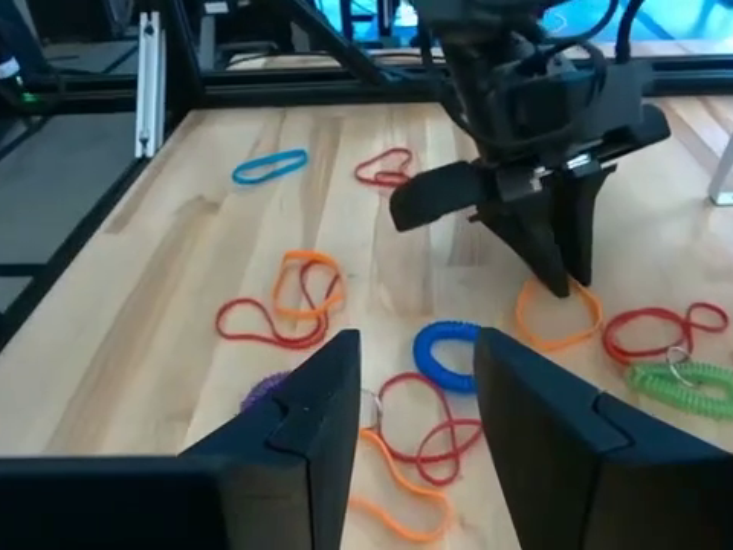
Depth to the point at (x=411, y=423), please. Somewhere near 26.1 centimetres.
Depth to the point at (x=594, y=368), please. Somewhere near 27.7 centimetres.
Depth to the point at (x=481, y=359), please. Somewhere near 10.1 centimetres.
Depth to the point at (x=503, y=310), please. Somewhere near 31.5 centimetres.
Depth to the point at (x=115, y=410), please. Somewhere near 28.0 centimetres.
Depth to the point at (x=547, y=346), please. Somewhere near 29.1 centimetres.
